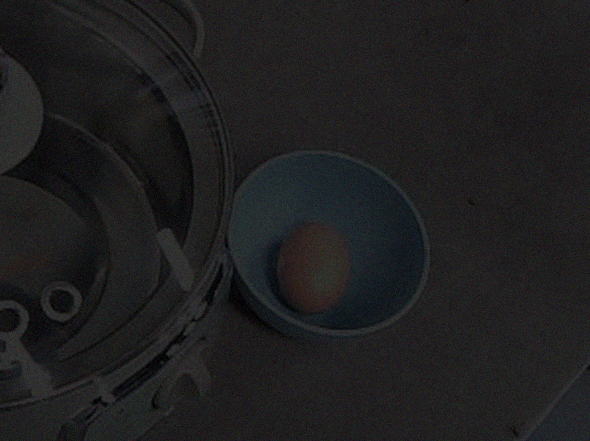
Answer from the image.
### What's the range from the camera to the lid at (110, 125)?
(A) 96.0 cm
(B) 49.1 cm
B

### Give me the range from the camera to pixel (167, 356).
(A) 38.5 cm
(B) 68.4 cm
A

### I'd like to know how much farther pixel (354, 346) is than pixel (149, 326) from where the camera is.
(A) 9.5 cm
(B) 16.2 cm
B

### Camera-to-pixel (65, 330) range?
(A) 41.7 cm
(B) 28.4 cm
A

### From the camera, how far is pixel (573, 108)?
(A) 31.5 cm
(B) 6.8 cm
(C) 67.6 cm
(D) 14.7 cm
C

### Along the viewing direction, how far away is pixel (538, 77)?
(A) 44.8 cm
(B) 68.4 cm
B

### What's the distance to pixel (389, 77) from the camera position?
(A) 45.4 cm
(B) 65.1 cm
B

